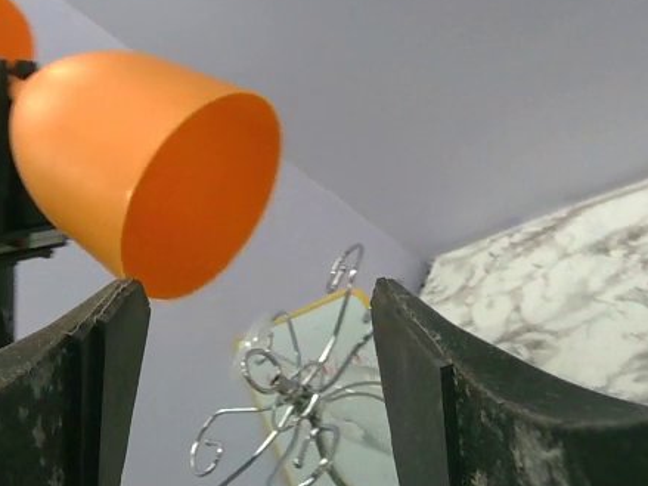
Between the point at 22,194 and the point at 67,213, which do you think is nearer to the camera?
the point at 67,213

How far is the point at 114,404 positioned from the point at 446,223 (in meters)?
0.948

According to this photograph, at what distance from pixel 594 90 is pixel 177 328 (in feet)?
2.151

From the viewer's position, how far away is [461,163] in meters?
0.885

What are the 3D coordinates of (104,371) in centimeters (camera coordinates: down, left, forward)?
(2.5, 4.3, 11.1)

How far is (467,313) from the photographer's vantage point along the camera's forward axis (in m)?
0.907

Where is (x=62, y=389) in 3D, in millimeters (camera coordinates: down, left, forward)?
(23, 42, 90)

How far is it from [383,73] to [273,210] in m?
0.336

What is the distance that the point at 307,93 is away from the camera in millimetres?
889

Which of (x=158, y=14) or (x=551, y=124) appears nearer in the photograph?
(x=551, y=124)

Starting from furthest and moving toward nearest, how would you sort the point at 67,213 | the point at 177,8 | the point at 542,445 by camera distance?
the point at 177,8 > the point at 67,213 > the point at 542,445

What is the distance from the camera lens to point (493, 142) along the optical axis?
32.42 inches

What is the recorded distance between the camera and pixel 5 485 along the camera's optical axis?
7.2 cm

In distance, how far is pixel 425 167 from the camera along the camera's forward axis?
3.036ft

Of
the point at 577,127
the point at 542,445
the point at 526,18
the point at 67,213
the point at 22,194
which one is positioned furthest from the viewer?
the point at 577,127

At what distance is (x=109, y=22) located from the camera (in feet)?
3.057

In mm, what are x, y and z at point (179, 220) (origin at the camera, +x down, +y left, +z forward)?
(-8, 49, 193)

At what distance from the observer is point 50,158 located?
0.188 meters

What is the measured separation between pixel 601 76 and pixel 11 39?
62.4 centimetres

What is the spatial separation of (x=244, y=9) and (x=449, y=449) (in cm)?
80.2

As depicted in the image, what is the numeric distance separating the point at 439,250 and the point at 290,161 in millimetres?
325

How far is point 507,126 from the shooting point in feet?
2.591

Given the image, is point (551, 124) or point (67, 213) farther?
point (551, 124)
